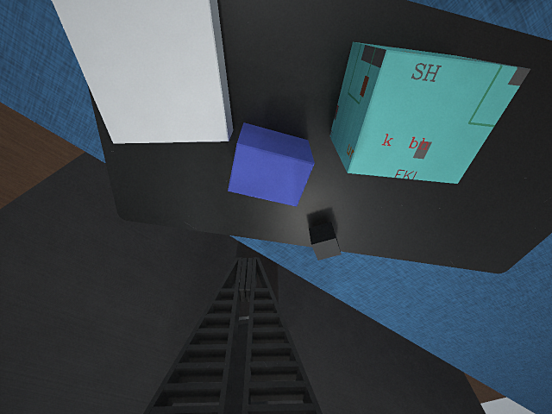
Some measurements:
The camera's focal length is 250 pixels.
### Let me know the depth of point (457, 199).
10.4 inches

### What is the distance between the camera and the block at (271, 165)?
7.3 inches

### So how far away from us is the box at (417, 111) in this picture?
5.6 inches

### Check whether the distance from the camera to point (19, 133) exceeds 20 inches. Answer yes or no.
yes

